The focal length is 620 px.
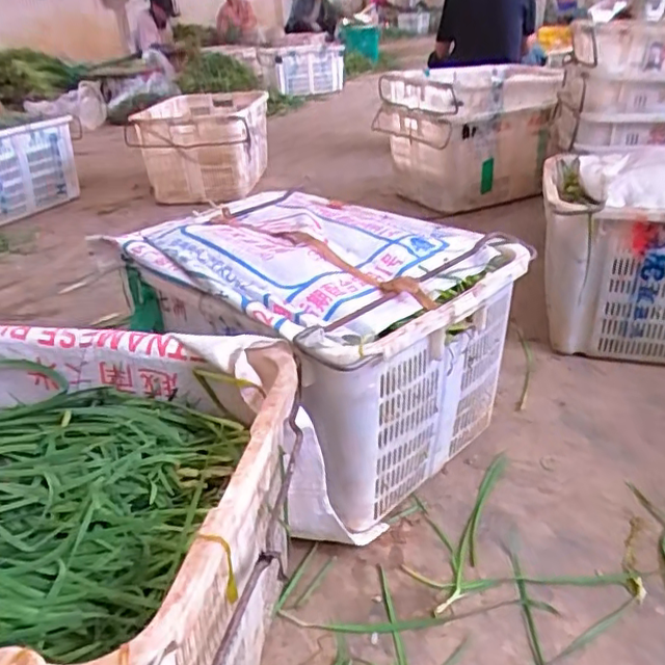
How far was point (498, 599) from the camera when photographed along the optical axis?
2.883 feet

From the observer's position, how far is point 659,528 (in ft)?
3.230

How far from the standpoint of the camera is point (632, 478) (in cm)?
110.0

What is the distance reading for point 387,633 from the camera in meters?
0.836

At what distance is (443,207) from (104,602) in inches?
94.45

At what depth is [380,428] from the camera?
898mm

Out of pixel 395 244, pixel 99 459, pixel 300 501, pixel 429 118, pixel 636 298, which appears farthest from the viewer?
pixel 429 118

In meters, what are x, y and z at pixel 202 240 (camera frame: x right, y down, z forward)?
(-0.223, -0.157, 1.067)

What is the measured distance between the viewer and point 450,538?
38.89 inches

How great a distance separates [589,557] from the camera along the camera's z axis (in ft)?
3.058

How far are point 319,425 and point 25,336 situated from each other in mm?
424

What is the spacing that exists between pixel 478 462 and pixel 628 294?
0.547 meters

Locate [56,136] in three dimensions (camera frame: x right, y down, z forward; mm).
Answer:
(-1010, -717, 2282)

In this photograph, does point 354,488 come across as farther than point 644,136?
No

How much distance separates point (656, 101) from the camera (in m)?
1.825

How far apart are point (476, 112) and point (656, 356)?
1604 mm

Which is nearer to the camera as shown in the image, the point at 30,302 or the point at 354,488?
the point at 354,488

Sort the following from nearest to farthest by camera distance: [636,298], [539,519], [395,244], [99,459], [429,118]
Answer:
[99,459]
[539,519]
[395,244]
[636,298]
[429,118]

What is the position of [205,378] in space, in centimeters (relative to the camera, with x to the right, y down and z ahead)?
(-16.4, 6.0, 80.3)

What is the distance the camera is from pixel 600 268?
4.441 ft

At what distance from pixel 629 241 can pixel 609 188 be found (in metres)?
0.129

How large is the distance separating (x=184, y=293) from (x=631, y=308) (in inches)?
38.42

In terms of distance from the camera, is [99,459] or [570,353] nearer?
[99,459]
